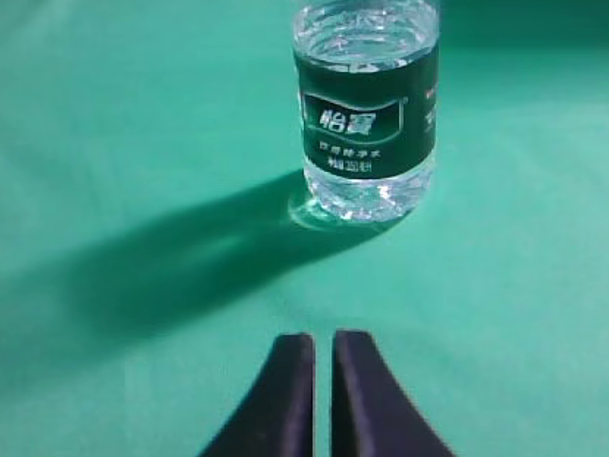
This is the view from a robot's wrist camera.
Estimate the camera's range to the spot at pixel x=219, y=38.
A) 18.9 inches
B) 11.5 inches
A

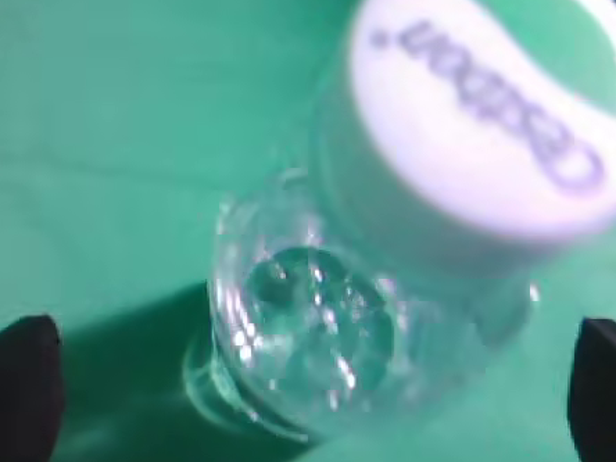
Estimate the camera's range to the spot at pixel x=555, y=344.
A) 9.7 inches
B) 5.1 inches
A

